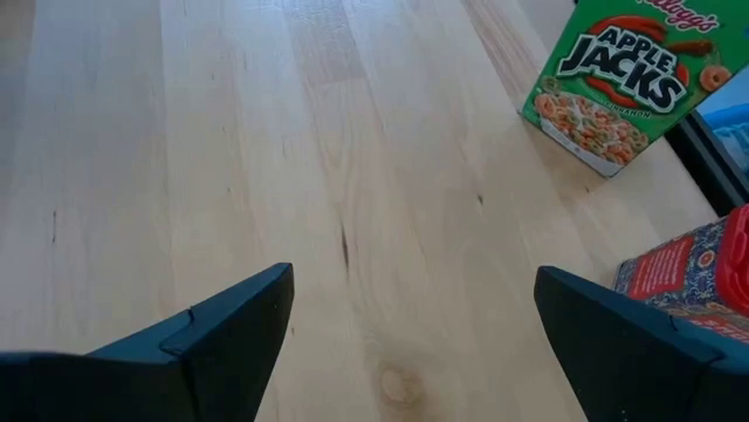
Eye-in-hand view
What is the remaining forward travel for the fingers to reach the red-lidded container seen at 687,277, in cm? 4.3 cm
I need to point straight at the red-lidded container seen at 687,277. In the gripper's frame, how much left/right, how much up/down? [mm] right 120 mm; down 23 mm
